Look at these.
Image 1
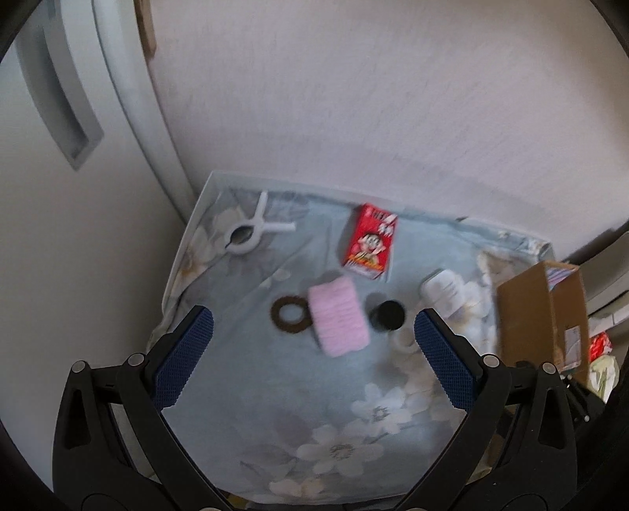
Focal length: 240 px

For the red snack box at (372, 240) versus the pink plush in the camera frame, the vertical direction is up.
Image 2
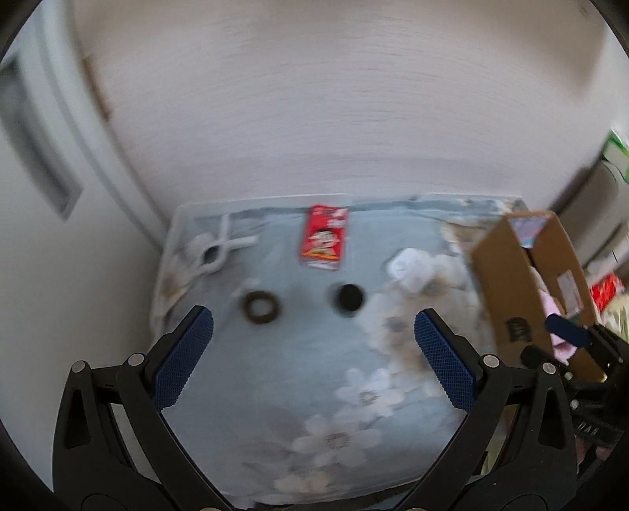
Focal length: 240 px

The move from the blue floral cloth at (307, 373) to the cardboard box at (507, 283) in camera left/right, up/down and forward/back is 10.5 inches to the right, 3.6 inches up and 0.2 inches forward.
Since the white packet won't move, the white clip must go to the right in the image to meet it.
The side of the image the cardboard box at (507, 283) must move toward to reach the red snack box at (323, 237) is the left.
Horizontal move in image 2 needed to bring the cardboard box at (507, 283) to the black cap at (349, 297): left.
